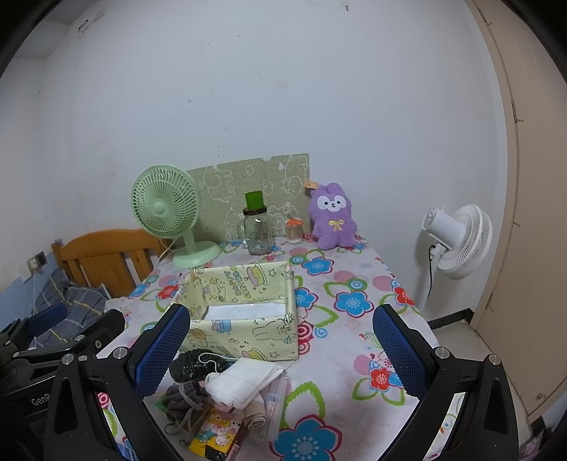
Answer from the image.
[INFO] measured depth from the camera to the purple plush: 62.6 centimetres
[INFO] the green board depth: 71.4 centimetres
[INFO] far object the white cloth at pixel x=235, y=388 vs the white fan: the white fan
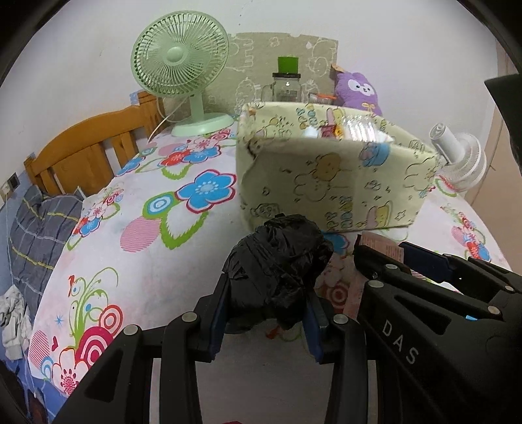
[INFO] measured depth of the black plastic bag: 9.6 centimetres
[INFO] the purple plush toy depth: 43.0 centimetres
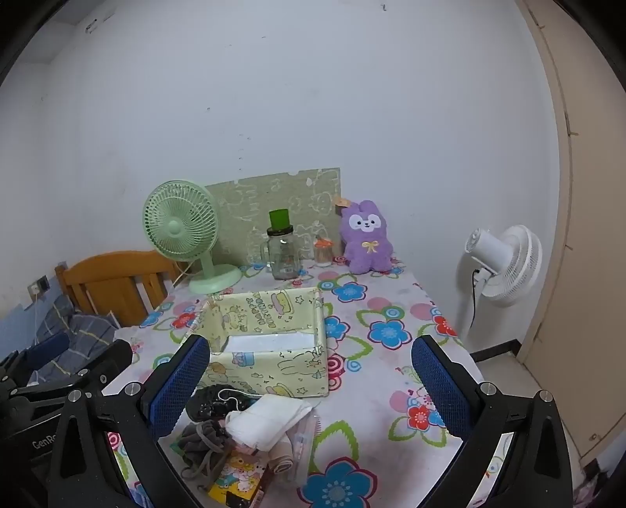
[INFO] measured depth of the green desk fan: 50.8 centimetres
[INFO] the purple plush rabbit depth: 64.4 centimetres
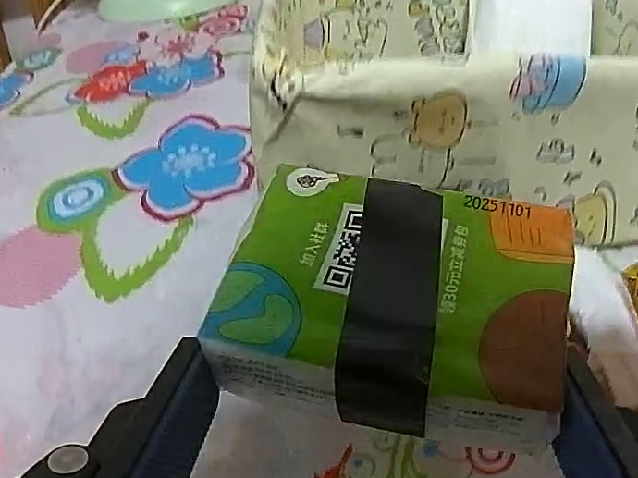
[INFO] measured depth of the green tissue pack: 11.0 centimetres
